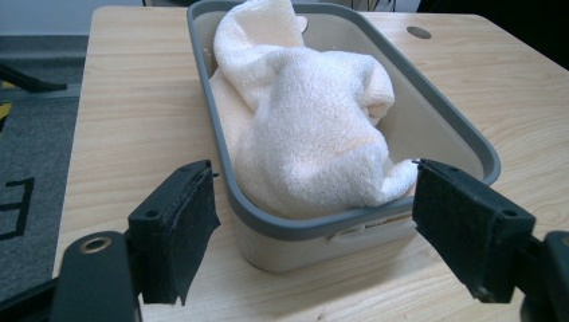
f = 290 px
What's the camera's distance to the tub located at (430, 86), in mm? 256 mm
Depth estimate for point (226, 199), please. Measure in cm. 25 cm
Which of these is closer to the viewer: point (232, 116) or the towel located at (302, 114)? The towel located at (302, 114)
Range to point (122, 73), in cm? 34 cm
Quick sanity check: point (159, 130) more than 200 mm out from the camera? Yep
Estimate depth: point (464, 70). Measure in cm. 48 cm
